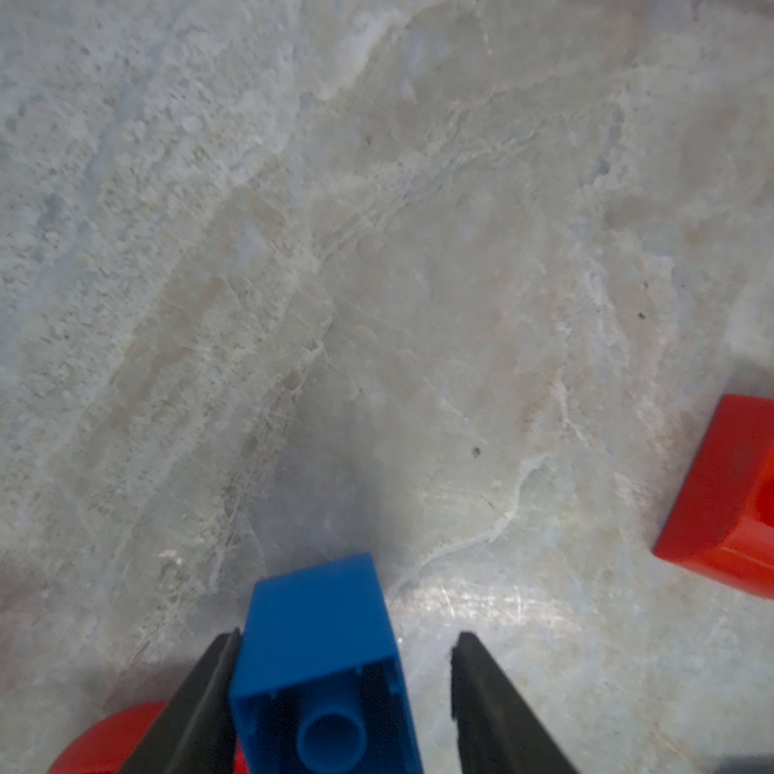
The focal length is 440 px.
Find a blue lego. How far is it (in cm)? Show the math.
Pixel: (319, 701)
Edges: (230, 705), (401, 669)
Apparent size = sqrt((401 - 230)^2 + (705 - 669)^2) = 175 px
Real size: about 3.1 cm
Distance = focal length * real size / apparent size = 440 * 3.1 / 175 = 7.8 cm
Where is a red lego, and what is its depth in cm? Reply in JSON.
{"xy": [765, 526], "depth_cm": 10.9}
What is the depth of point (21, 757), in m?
0.122
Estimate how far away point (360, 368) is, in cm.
11.6
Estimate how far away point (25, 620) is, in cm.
11.8
